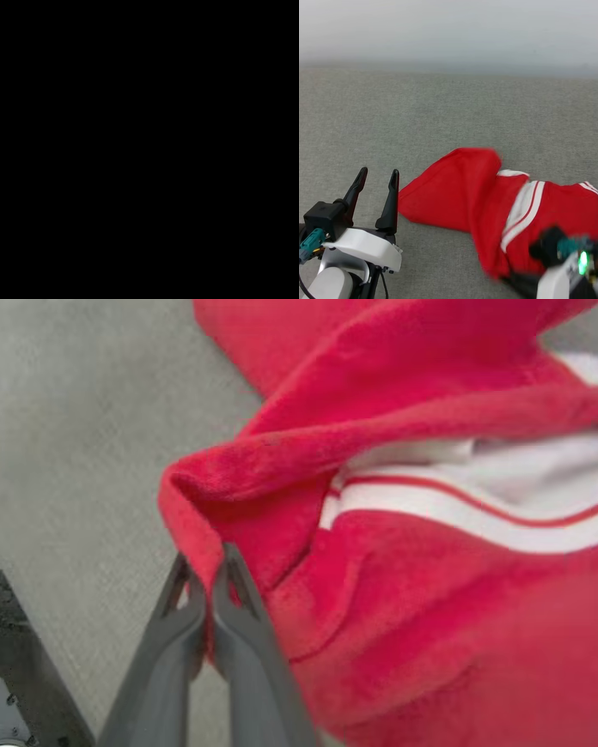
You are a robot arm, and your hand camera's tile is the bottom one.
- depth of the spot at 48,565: 200 mm.
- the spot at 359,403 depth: 193 mm.
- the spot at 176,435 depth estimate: 207 mm.
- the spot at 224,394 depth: 211 mm.
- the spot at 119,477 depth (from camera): 205 mm.
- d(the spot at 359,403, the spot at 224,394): 67 mm.
